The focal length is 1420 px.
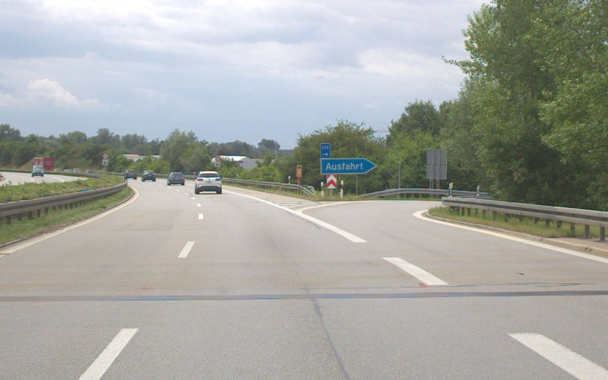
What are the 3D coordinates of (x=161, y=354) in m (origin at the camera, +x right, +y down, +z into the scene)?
(-1.26, 1.44, 12.54)

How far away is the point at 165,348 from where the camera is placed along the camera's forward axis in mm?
12882

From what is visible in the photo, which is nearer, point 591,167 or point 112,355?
point 112,355

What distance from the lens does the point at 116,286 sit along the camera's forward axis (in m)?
19.7

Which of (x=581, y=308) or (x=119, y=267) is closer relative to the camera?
(x=581, y=308)

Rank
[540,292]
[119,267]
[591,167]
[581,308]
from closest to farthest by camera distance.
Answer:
1. [581,308]
2. [540,292]
3. [119,267]
4. [591,167]

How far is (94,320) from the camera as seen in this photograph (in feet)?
50.6

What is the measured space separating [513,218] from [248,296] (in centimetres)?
2306

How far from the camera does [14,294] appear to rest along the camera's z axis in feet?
61.4

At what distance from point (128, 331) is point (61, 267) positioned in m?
10.1

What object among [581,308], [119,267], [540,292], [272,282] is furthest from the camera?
[119,267]

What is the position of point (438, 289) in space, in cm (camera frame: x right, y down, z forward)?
(183, 135, 1940)

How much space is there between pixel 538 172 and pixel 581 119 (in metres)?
7.35

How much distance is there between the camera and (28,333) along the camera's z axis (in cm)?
1413

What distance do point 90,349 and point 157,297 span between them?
5501 mm

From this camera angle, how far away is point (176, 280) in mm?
20785

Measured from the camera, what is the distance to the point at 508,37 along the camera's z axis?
49724 mm

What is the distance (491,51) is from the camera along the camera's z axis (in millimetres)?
48173

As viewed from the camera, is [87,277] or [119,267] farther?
[119,267]

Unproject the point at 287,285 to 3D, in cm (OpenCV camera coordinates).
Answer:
(-24, 133, 1999)

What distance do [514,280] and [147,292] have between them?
5321 mm

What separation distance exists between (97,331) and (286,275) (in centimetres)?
757

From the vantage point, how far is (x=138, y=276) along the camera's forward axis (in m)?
21.6
